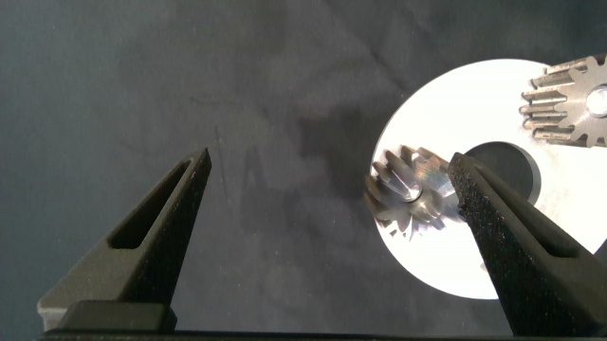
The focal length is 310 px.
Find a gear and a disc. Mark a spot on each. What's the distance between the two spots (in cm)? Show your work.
Gear: at (565, 109), depth ≈ 13.6 cm
Disc: at (458, 115), depth ≈ 16.4 cm
Difference in the image plane ≈ 3.4 cm
Depth difference = 16.4 − 13.6 = 2.8 cm
Total distance = √(difference in the image plane² + depth difference²) = √(3.4² + 2.8²) = 4.4 cm
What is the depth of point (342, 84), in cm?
17.3
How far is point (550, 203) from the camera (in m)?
0.167
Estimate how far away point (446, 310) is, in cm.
18.9
